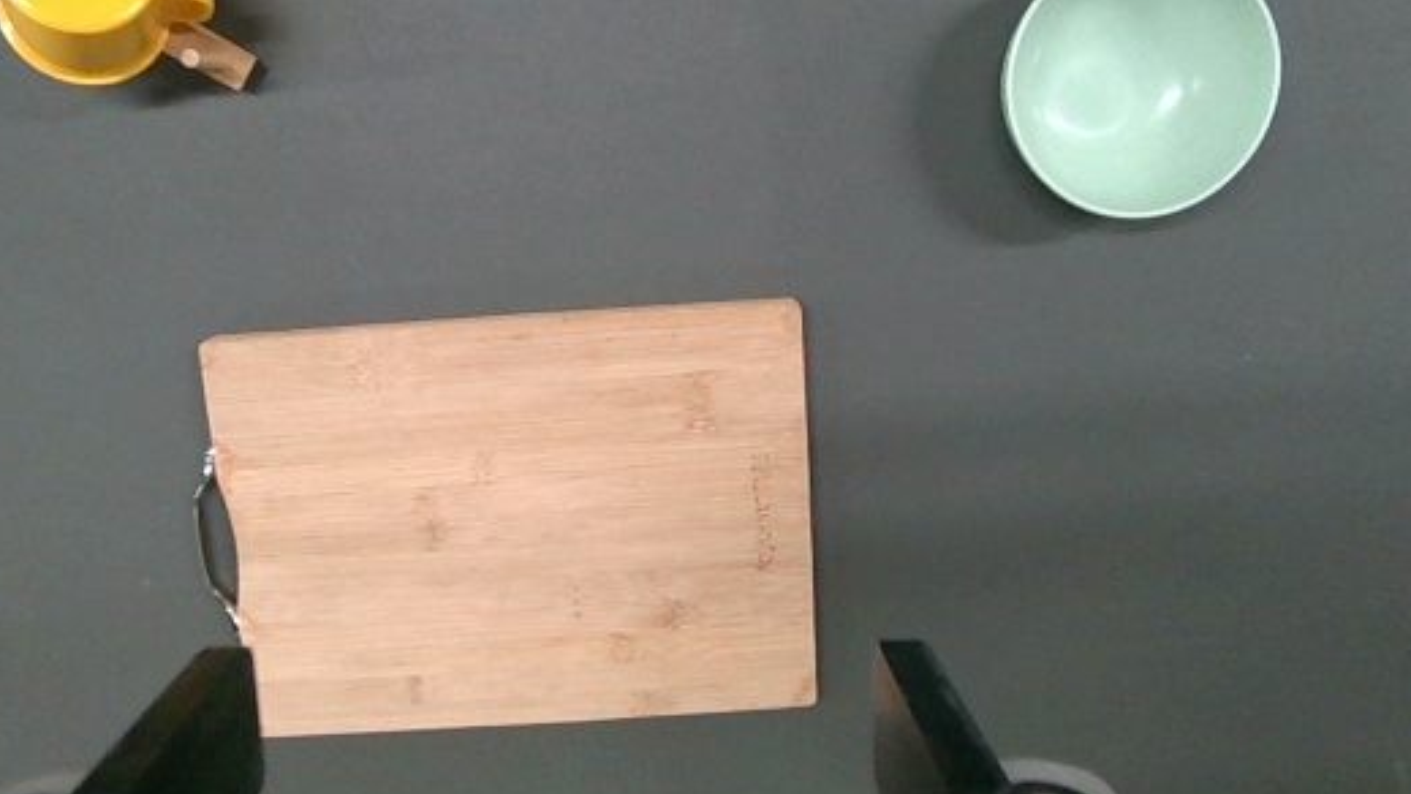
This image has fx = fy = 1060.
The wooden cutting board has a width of 32.6 cm.
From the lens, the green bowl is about 55.1 cm away.
